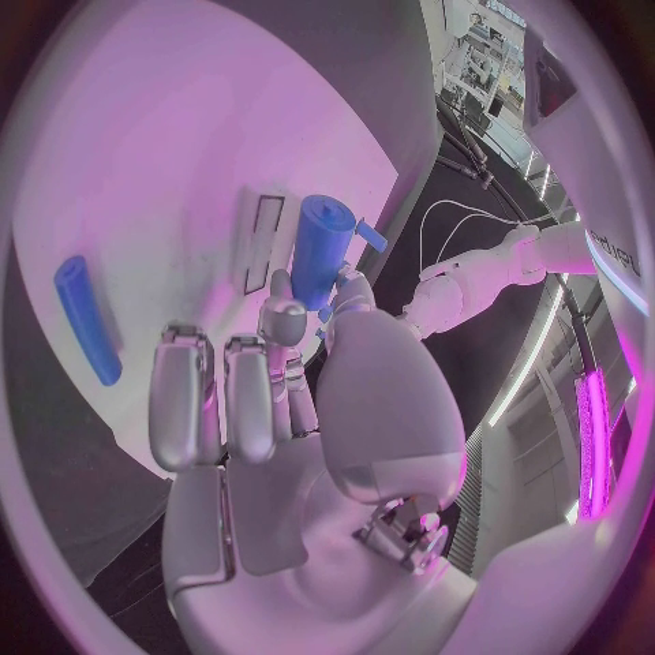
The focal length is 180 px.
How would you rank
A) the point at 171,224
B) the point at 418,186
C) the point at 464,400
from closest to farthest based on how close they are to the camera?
the point at 171,224, the point at 418,186, the point at 464,400

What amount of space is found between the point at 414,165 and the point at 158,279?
456 mm

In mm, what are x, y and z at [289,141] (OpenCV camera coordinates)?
(-18, -88, 86)

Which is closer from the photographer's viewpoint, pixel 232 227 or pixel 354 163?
pixel 232 227

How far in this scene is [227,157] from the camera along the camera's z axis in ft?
0.21

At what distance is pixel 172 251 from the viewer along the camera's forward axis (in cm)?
6.8

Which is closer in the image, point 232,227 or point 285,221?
point 232,227

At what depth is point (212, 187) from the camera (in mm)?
68

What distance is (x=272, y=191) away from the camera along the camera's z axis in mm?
99

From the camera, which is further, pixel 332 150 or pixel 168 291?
pixel 332 150

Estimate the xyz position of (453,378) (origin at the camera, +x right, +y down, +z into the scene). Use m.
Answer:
(0.735, 0.227, 0.852)

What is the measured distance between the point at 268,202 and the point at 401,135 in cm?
23.7

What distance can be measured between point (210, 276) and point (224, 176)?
0.05 metres

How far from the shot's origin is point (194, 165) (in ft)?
0.18

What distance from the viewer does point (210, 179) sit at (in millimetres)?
66

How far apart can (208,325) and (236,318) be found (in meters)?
0.03

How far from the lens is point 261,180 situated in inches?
3.49

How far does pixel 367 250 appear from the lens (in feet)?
1.21

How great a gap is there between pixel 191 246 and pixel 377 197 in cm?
25.5

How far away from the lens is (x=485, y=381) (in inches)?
30.90

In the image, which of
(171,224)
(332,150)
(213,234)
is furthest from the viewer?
(332,150)

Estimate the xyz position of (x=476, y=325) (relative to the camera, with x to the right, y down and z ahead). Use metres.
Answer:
(0.801, -0.009, 0.749)

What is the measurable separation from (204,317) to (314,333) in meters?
0.27
